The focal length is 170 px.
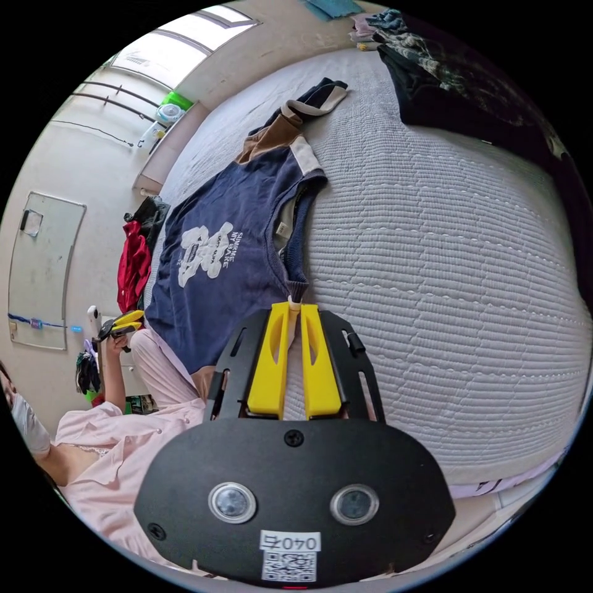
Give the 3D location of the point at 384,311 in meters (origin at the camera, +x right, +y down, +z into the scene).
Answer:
(0.086, 0.007, 0.154)

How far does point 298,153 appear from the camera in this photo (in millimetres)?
218

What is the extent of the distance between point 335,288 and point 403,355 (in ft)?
0.321

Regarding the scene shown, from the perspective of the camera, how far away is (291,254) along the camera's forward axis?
0.194 meters

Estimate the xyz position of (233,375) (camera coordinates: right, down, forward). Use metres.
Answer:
(-0.027, 0.031, 0.069)

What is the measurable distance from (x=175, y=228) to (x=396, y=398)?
62.0 centimetres

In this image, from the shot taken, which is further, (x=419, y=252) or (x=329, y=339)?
(x=419, y=252)

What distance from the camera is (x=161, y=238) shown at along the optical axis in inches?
22.22

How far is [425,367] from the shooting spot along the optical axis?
12.5 cm

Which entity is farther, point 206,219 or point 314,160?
point 206,219

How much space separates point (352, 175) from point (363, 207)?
0.060 metres

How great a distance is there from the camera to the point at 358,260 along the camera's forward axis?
0.571 ft

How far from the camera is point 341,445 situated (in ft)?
0.134

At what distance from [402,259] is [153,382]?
70.6 cm

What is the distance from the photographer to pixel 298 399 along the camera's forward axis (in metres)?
0.187

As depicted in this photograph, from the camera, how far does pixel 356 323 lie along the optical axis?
0.547 ft

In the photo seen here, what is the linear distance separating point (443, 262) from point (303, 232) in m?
0.167

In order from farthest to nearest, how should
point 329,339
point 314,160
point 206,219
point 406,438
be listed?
1. point 206,219
2. point 314,160
3. point 329,339
4. point 406,438

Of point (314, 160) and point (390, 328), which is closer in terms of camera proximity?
point (390, 328)

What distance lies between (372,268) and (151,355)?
0.665m

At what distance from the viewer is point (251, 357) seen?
0.077 metres

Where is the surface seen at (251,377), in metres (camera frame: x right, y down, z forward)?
(-0.019, 0.032, 0.069)

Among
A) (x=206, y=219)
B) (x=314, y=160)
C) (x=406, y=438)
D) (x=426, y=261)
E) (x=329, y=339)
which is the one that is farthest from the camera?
(x=206, y=219)
